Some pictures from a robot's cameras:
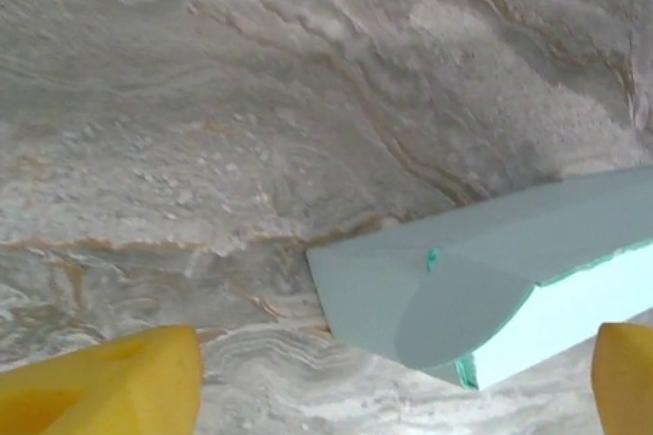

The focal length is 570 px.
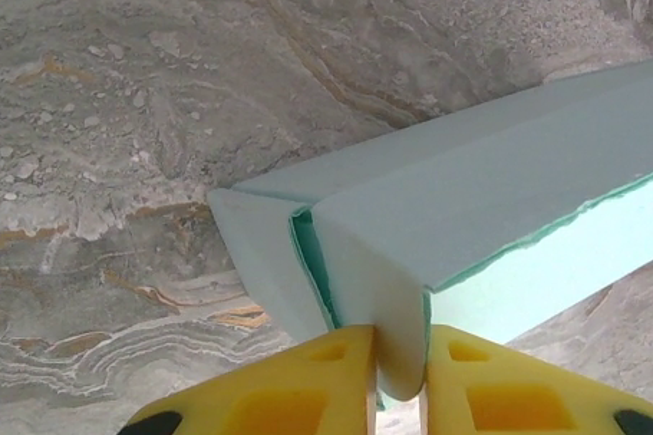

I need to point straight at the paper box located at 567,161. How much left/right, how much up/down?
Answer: right 3.3 cm, then up 2.2 cm
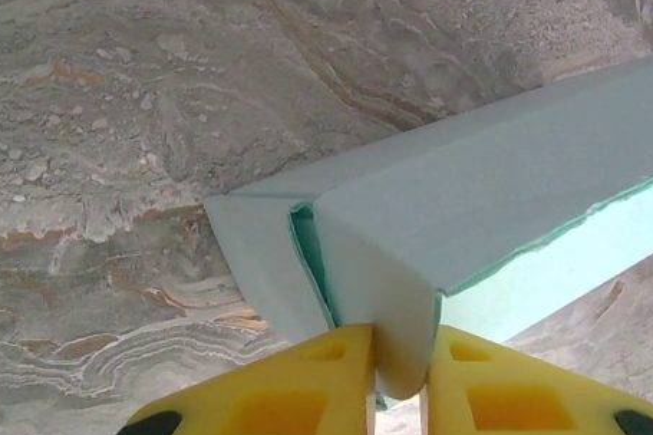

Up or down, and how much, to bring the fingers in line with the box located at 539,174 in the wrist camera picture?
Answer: up 2.4 cm
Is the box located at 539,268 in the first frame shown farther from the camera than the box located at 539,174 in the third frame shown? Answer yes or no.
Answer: yes
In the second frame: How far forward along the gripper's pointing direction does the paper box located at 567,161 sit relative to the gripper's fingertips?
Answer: 2.8 cm
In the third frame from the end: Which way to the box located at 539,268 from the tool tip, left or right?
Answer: right
